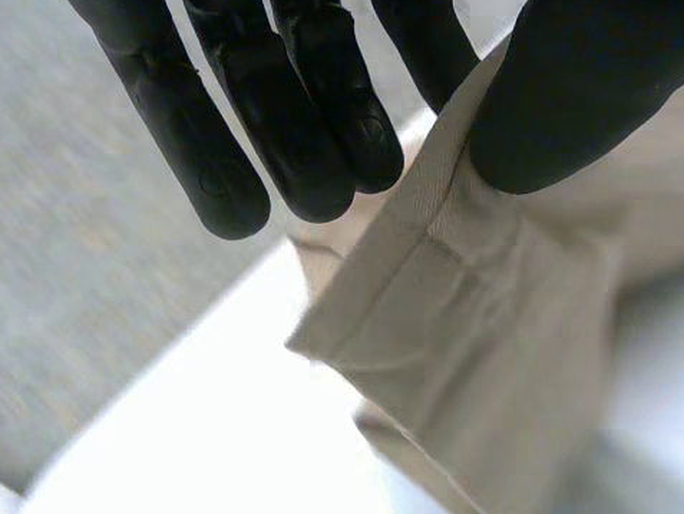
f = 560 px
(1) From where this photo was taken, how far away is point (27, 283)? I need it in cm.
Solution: Around 62.3 cm.
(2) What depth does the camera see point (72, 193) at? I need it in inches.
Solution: It's roughly 24.3 in from the lens.
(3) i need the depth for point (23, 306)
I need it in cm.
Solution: The camera is 62.7 cm from point (23, 306).
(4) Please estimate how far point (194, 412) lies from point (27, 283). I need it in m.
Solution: About 0.254 m.
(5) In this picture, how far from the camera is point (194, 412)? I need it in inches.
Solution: About 20.4 in.
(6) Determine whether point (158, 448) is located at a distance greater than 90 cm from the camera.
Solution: No.
